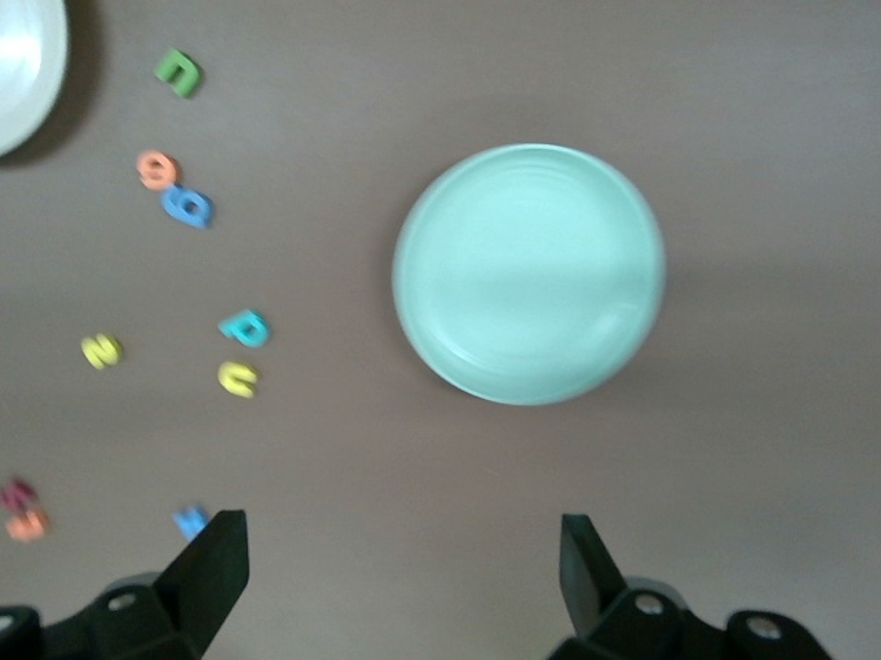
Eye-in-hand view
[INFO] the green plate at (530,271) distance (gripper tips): 29 cm
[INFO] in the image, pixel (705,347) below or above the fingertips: above
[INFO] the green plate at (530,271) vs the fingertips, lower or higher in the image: higher
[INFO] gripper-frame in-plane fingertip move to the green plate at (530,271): 8 cm to the right, 8 cm up
